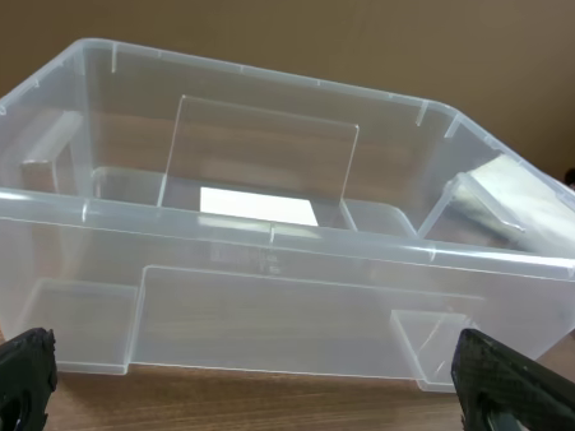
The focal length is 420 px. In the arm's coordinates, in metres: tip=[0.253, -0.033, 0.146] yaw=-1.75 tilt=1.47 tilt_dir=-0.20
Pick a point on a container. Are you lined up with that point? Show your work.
Container: pixel (269, 267)
Where the gripper would land, going straight down: below the picture
Offset right in the picture ≈ 0.017 m
Offset up in the picture ≈ 0.095 m
Picture right, in the arm's axes = (cos(yaw), sin(yaw)) = (cos(-1.75), sin(-1.75)) = (-0.178, -0.984)
Picture up, in the arm's axes = (-sin(yaw), cos(yaw)) = (0.984, -0.178)
Move = offset right × picture right + offset up × picture up = 0.017 × (-0.178, -0.984) + 0.095 × (0.984, -0.178) = (0.090, -0.034) m
Goal = tip + move = (0.253, -0.033) + (0.090, -0.034) = (0.343, -0.067) m
Length of the move = √(0.090² + (-0.034)²) = 0.096 m
Lined up (within 0.02 m)? 0.096 ≥ 0.02, so no
